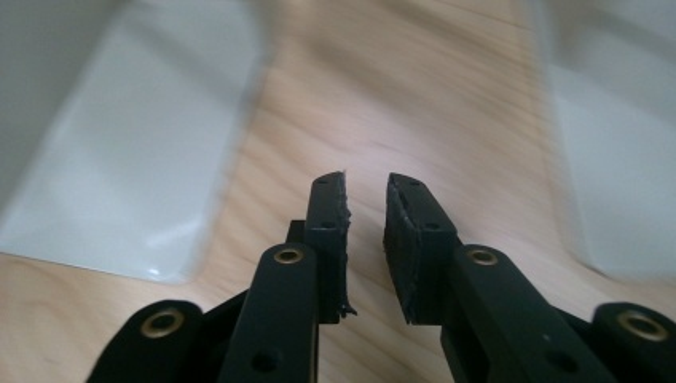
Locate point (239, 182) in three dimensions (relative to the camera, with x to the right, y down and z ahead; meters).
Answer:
(-0.038, -0.003, 0.134)

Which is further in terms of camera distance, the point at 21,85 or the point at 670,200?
the point at 21,85

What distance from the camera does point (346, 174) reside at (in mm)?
131

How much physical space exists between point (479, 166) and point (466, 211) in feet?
0.061

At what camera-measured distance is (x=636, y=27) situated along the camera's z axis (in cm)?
14.4

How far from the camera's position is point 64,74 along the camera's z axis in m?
0.167

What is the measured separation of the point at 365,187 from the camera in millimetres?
128

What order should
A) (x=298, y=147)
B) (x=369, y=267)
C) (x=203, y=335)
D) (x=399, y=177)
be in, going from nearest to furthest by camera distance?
(x=203, y=335) → (x=399, y=177) → (x=369, y=267) → (x=298, y=147)

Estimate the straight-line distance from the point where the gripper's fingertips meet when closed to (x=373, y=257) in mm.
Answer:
17

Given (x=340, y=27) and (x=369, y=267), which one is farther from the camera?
(x=340, y=27)

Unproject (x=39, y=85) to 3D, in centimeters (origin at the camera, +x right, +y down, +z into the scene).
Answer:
(-14.3, -5.1, 16.5)

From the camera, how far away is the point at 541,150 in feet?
0.416

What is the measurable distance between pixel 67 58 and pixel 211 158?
10.4cm

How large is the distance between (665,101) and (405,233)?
0.126 meters

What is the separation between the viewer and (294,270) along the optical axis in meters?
0.066

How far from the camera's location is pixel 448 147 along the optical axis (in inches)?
5.16

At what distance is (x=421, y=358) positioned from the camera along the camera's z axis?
0.343ft

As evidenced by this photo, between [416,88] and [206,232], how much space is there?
10.1cm

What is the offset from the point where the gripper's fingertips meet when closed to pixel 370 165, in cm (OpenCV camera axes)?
(0.4, -1.6, 1.9)

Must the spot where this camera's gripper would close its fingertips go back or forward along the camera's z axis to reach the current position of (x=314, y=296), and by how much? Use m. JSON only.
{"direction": "back", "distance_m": 0.052}

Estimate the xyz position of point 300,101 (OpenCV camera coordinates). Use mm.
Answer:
(-16, -38, 147)

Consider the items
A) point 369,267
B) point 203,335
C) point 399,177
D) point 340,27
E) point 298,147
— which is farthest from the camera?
point 340,27

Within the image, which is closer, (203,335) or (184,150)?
(203,335)

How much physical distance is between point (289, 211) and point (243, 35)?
3.69 inches

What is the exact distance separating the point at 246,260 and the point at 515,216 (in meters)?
0.095

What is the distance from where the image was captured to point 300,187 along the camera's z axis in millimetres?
131

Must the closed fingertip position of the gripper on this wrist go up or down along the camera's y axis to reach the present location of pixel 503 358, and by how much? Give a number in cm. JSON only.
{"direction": "down", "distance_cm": 1.8}
